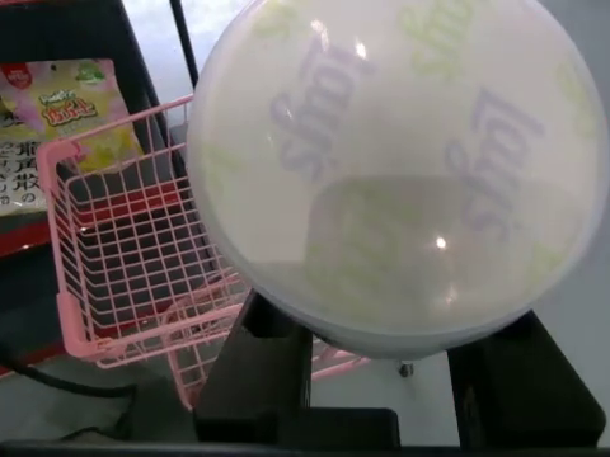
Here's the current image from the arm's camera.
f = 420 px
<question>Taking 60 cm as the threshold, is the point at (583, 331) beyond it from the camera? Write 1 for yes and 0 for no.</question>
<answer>1</answer>
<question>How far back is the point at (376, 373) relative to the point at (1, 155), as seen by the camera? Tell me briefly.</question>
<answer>About 37.6 cm.</answer>
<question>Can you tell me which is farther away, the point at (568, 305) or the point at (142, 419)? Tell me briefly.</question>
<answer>My answer is the point at (568, 305).</answer>
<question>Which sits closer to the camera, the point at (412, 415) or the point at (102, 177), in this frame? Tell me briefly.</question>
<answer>The point at (102, 177) is in front.</answer>
